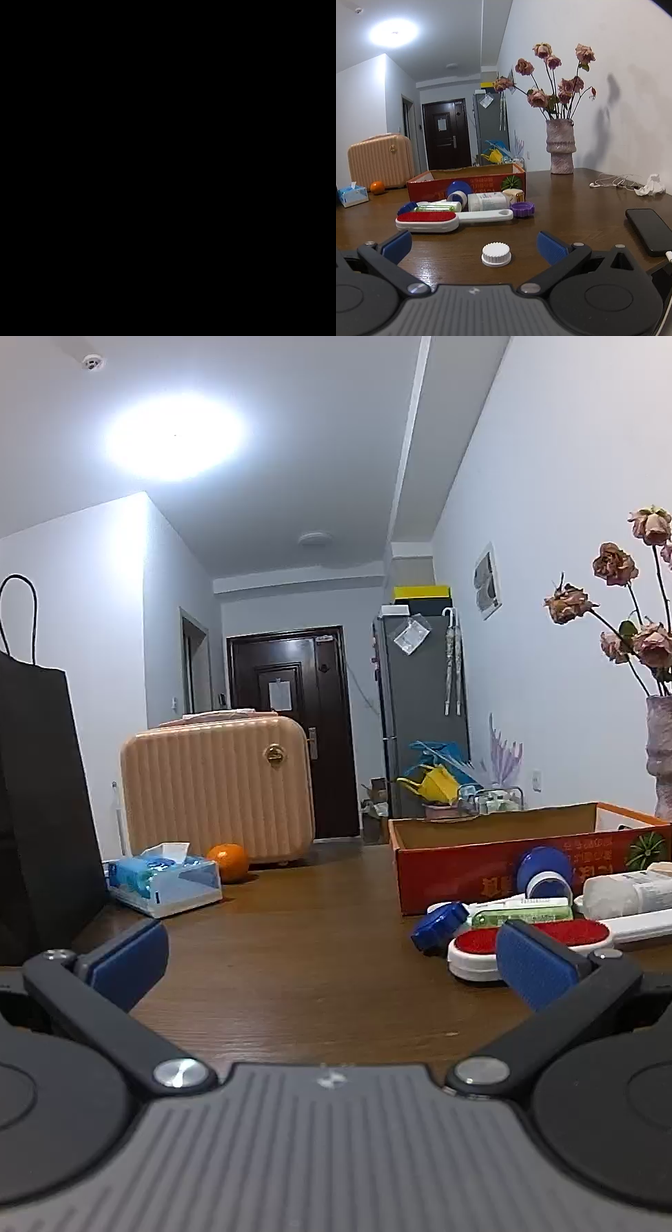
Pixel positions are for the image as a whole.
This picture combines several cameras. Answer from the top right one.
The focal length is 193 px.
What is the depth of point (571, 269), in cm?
6.5
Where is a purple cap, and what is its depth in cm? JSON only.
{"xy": [522, 208], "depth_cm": 37.3}
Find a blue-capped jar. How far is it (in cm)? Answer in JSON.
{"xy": [458, 190], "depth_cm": 48.5}
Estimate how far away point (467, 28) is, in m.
2.19
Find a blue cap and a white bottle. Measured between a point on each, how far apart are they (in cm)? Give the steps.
Blue cap: at (406, 206), depth ~ 41.9 cm
White bottle: at (487, 201), depth ~ 39.0 cm
Offset across the image ~ 18.4 cm
Depth offset = 41.9 - 39.0 = 2.9 cm
Straight-line distance = sqrt(offset across the image**2 + depth offset**2) = sqrt(18.4**2 + 2.9**2) = 18.6 cm
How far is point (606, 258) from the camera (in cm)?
6.6
